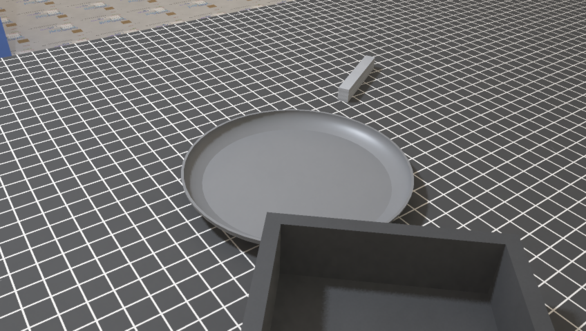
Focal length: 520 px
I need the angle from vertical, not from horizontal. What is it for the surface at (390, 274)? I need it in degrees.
0
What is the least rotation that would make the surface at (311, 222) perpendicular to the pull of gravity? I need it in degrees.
0
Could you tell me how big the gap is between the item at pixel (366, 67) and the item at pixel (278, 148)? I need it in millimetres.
44
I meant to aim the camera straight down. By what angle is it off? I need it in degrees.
55
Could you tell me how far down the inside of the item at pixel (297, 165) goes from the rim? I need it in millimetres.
10
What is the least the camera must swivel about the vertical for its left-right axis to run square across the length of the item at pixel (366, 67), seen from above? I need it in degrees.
23
